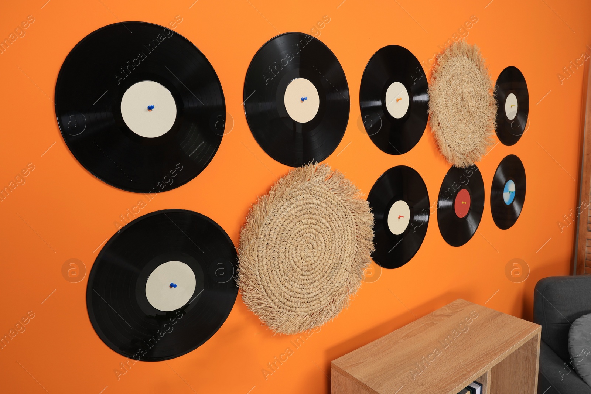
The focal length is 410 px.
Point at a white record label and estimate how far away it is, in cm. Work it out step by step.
Position in the image: (145, 109)
Opposite edges: (130, 85), (166, 132)
Apparent span = √((166 - 130)² + (132 - 85)²) = 59 px
True span ≈ 9.7 cm
Distance from the camera = focal length × true span / apparent span = 410 × 9.7 / 59 = 67.4 cm
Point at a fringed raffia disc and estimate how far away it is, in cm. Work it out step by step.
Position in the image: (304, 249)
Opposite edges: (274, 331), (332, 171)
Apparent span = √((332 - 274)² + (331 - 171)²) = 170 px
True span ≈ 36.2 cm
Distance from the camera = focal length × true span / apparent span = 410 × 36.2 / 170 = 87.3 cm
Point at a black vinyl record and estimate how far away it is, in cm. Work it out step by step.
Position in the image: (127, 101)
Opposite edges: (79, 42), (200, 172)
Apparent span = √((200 - 79)² + (172 - 42)²) = 178 px
True span ≈ 29.4 cm
Distance from the camera = focal length × true span / apparent span = 410 × 29.4 / 178 = 67.7 cm
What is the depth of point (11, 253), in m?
0.600
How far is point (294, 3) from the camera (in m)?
0.849
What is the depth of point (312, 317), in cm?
89.6
